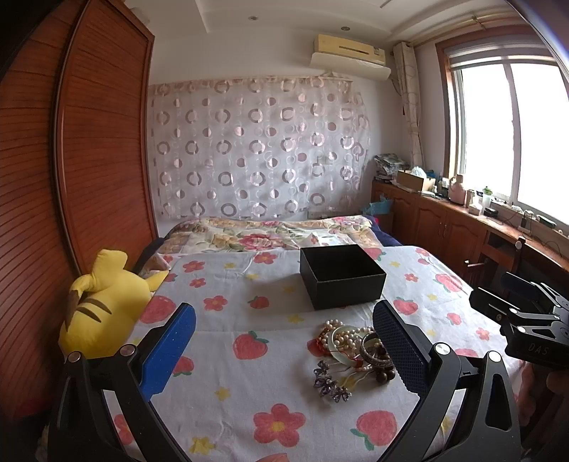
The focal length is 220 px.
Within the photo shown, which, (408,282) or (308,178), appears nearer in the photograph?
(408,282)

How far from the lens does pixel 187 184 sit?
2011mm

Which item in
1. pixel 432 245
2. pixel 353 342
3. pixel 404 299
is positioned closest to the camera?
pixel 353 342

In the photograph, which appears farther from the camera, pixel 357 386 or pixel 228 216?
pixel 228 216

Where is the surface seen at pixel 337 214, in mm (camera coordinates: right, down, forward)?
(587, -304, 2340)

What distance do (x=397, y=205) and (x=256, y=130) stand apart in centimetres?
153.7

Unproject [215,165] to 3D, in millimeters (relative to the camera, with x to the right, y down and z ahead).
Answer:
(-677, -750, 1991)

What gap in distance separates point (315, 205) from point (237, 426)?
224.6cm

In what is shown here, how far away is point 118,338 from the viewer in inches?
16.34

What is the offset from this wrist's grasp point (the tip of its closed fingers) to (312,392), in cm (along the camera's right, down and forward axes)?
(3.3, 14.0, 7.9)

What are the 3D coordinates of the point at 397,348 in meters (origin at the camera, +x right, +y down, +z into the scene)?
(0.050, 0.047, 0.078)

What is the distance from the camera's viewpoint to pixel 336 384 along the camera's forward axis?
0.206 m

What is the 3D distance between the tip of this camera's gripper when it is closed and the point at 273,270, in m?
0.336

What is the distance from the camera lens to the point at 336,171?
85.26 inches

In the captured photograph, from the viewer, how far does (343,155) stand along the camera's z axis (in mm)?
2104

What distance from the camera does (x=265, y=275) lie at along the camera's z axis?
1.470 ft

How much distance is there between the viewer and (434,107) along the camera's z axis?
4.859 feet

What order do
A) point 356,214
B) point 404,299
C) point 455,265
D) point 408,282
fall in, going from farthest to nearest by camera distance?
point 356,214, point 455,265, point 408,282, point 404,299

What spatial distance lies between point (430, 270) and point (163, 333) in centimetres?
55.6

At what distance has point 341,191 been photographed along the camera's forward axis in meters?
2.249

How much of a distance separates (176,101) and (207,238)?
156.9cm

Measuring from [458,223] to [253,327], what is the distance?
153.6 centimetres

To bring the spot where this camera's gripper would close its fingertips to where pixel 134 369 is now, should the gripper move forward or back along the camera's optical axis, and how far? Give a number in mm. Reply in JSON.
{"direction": "back", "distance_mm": 75}

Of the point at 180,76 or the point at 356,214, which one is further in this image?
the point at 356,214

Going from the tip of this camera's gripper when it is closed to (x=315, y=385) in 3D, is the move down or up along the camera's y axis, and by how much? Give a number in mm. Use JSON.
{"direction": "down", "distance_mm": 135}

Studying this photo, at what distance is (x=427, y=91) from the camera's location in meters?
1.478

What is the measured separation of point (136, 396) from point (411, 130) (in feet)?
8.178
